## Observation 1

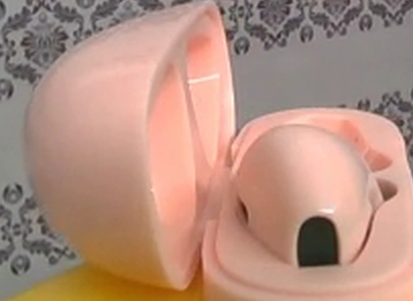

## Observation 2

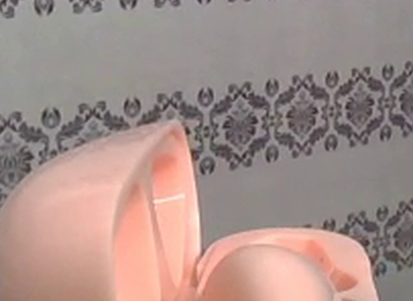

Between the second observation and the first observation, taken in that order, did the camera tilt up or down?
down
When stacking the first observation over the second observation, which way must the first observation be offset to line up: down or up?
down
